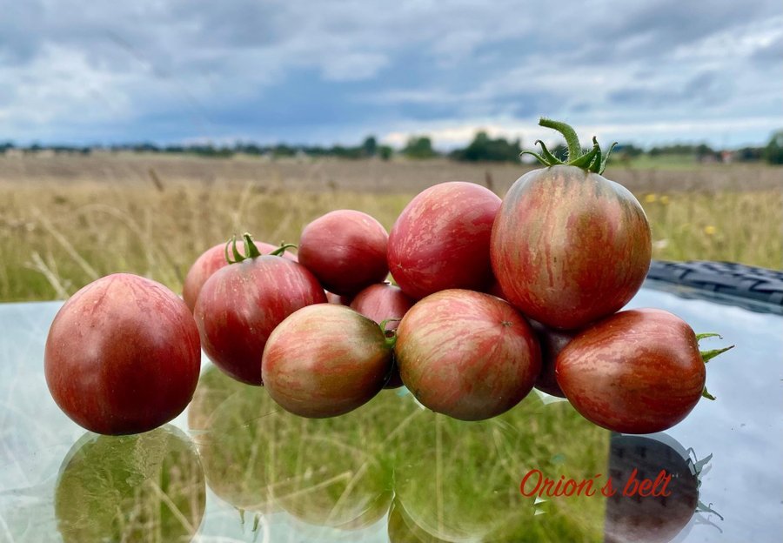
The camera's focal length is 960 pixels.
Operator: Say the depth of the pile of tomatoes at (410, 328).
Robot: I'd estimate 31 cm.
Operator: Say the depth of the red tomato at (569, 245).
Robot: I'd estimate 29 cm.
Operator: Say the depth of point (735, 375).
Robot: I'd estimate 39 cm.
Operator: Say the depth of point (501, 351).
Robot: I'd estimate 30 cm.
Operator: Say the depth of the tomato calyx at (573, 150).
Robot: I'd estimate 31 cm.
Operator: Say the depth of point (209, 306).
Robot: I'd estimate 34 cm.
